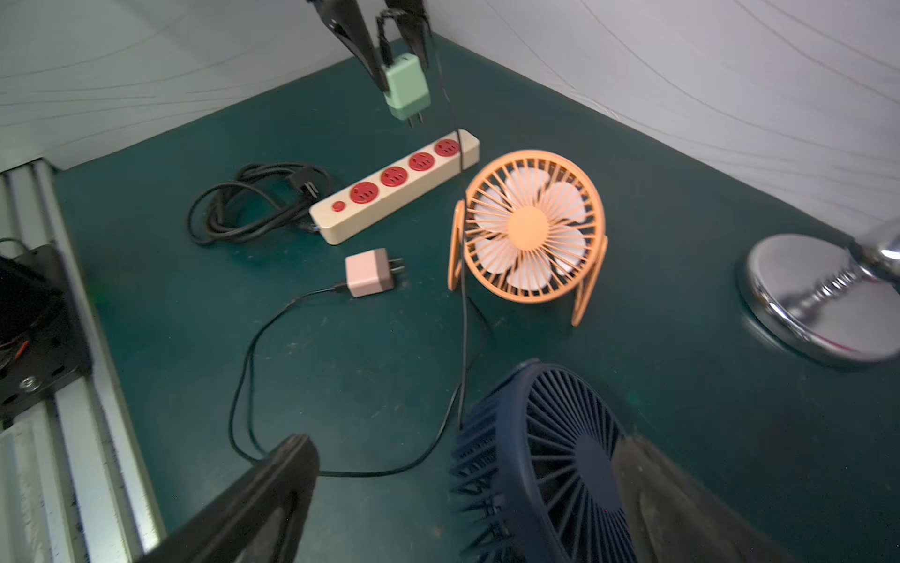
If the power strip tows the blue fan located at [542, 432] behind it, which way is the pair heading in the image, left or right?
1) left
2) right
Answer: 1
If the arm picks up objects in order from the left of the image to the right, which does it grab first, the orange fan located at [529, 224] or the power strip?
1) the orange fan
2) the power strip
Answer: 2
In a camera coordinate system whose z axis points into the scene, would the green plug sit at a higher z than the blue fan located at [542, 432]?
1) no
2) yes
Answer: 2
After rotating the frame by 180°, which direction from the green plug, right or left, would you look to find the blue fan located at [542, 432]?
1) left
2) right
Answer: 1
Does `assert z(the blue fan located at [542, 432]) >= z(the green plug)` pass, with z the distance along the camera's optical axis?
1) yes
2) no
Answer: 2
Once the picture is rotated 180 degrees, which would have the smaller top-origin y pixel value, the orange fan located at [529, 224] or the green plug?
1) the green plug
2) the orange fan
Answer: 2
